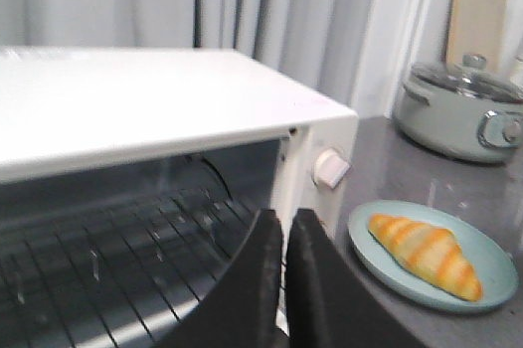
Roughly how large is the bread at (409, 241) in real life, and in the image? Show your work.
True size ≈ 13.5 cm
Opposite edges: (369, 221), (475, 274)
Apparent size = √((475 − 369)² + (274 − 221)²) = 119 px
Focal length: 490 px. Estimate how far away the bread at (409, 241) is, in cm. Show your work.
Distance from the camera = focal length × true size / apparent size = 490 × 13.5 / 119 = 55.6 cm
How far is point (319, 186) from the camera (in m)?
0.440
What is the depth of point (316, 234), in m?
0.098
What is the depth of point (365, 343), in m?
0.064
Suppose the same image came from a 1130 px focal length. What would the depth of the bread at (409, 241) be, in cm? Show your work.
Distance from the camera = focal length × true size / apparent size = 1130 × 13.5 / 119 = 128.2 cm
